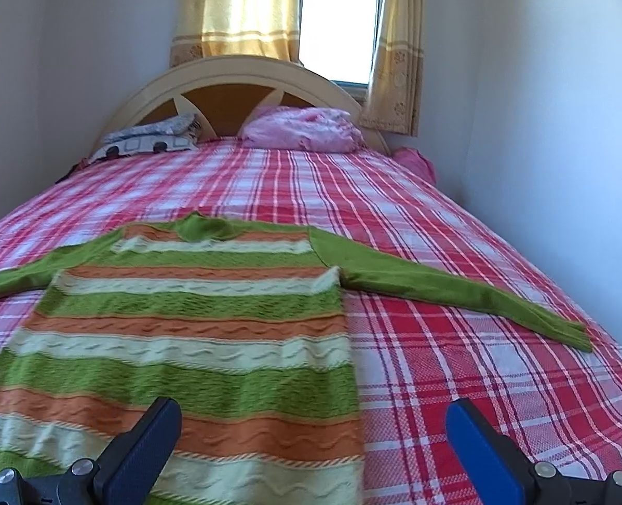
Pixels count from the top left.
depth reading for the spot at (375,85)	1.72m
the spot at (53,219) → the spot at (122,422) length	0.71m
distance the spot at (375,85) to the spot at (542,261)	1.36m
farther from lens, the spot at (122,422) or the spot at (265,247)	the spot at (265,247)
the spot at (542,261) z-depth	1.34m
